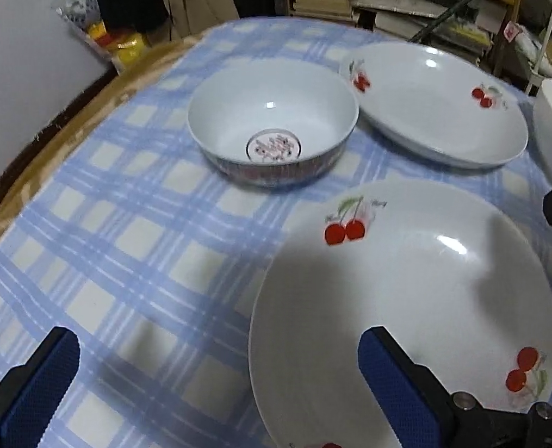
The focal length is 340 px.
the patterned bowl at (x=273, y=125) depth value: 26.2 centimeters.
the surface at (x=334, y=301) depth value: 19.1 centimeters.
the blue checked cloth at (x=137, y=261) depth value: 20.7 centimeters.
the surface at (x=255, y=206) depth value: 22.6 centimeters.
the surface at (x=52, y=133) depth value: 91.4 centimeters.
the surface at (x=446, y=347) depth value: 17.2 centimeters.
